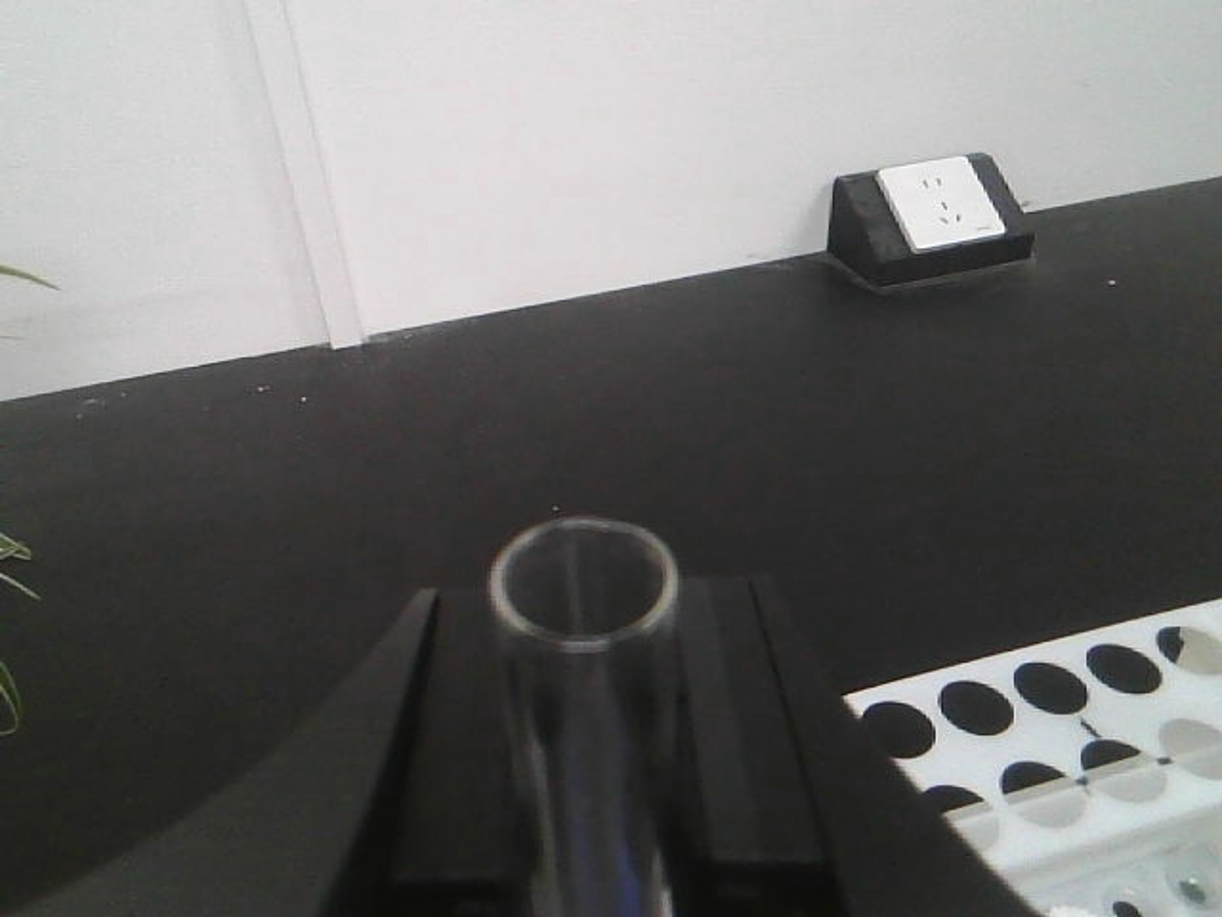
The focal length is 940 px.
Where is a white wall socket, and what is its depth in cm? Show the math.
Position in the image: (940, 201)
Edges: (892, 212), (986, 193)
Size in the image = √((986 − 892)² + (212 − 193)²) = 96 px
Physical size ≈ 8.6 cm
Depth = focal length × physical size / size in the image = 940 × 8.6 / 96 = 84.2 cm
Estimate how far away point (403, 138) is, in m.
0.702
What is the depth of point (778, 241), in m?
0.838
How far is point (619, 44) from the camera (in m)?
0.712
